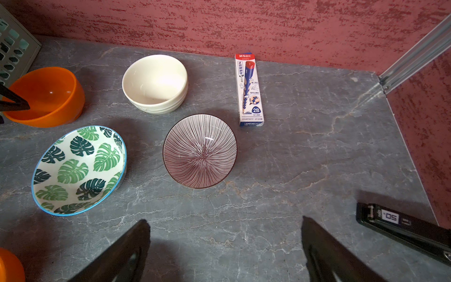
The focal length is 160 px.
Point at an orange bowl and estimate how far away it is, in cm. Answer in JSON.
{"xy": [49, 87], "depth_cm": 30.8}
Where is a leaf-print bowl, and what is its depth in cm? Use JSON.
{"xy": [80, 169], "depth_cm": 26.4}
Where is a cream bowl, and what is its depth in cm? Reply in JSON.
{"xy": [155, 76], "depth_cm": 32.7}
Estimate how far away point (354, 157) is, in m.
0.305
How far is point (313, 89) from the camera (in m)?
0.371
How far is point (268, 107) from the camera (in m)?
0.346
